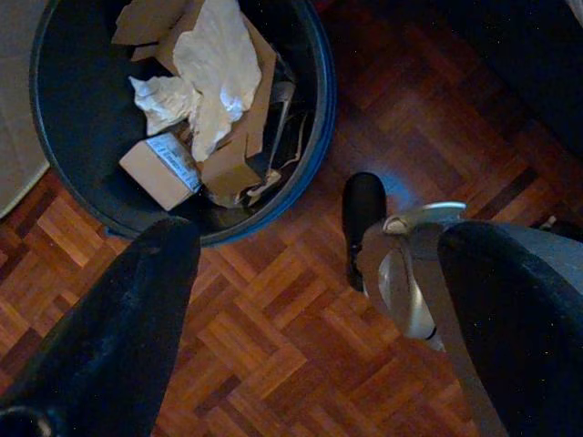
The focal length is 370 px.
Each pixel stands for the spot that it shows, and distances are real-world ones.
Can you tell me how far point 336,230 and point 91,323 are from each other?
53.9cm

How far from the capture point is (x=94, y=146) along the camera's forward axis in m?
0.362

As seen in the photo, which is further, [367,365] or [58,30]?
[367,365]

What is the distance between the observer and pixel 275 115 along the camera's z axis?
372 mm

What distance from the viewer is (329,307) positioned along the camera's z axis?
0.603m

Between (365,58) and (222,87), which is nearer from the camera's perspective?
(222,87)

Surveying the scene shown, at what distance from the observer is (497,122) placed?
1.783 ft

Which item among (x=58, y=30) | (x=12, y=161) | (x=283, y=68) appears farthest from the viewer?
(x=12, y=161)

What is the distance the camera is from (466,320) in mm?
91

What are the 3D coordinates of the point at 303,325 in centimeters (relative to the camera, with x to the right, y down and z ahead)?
(1.1, 17.8, 61.2)

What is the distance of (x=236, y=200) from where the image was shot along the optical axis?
40.6cm

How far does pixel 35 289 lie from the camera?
2.130 ft

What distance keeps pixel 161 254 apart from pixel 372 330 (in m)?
0.572

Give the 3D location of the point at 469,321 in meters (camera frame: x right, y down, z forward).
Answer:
(0.042, 0.025, 0.090)

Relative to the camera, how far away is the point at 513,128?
21.32 inches

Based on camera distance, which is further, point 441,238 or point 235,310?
point 235,310

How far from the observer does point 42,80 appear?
306mm

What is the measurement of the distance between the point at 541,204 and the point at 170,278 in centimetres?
61.1

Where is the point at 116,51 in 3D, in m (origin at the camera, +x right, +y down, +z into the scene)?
(-0.183, -0.168, 0.369)

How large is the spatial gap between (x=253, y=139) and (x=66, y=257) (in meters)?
0.482

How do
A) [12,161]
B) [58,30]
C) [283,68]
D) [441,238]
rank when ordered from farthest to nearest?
[12,161], [283,68], [58,30], [441,238]

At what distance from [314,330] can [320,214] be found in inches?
7.58

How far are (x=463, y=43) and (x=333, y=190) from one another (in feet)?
0.929
